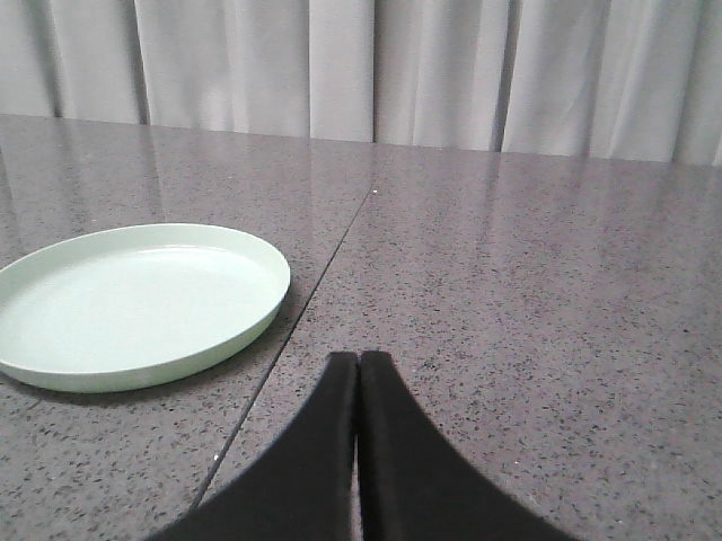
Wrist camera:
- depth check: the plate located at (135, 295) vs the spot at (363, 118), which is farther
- The spot at (363, 118)
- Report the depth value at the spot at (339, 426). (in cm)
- 8.5cm
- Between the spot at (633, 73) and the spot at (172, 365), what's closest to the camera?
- The spot at (172, 365)
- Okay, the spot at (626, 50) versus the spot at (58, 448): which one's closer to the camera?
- The spot at (58, 448)
